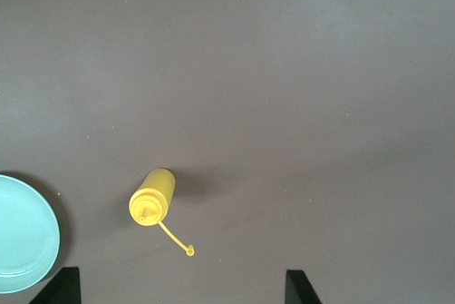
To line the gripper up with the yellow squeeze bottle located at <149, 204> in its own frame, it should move 58 mm left and 36 mm down.
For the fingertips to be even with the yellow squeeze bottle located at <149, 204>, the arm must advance 255 mm.
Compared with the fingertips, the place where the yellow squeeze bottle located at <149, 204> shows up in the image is higher.
